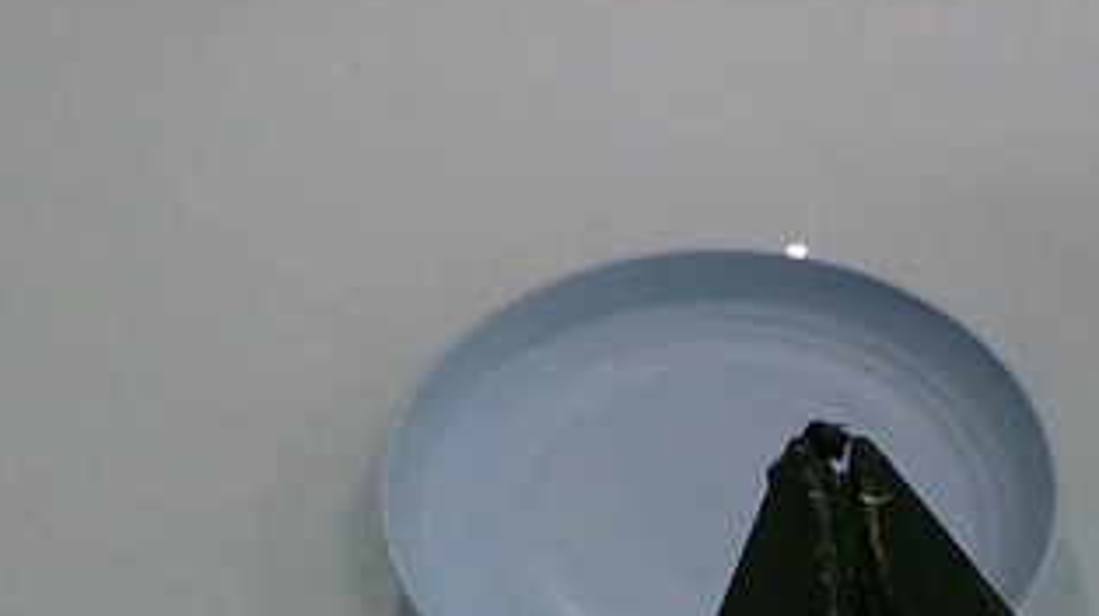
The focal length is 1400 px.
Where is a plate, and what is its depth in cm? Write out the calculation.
Position in the image: (600, 456)
Edges: (405, 591), (995, 360)
Size in the image = √((995 − 405)² + (591 − 360)²) = 634 px
Physical size ≈ 19.8 cm
Depth = focal length × physical size ÷ size in the image = 1400 × 19.8 ÷ 634 = 43.7 cm
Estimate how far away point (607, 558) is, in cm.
41.3
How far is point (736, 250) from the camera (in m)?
0.50
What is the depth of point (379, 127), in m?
0.64
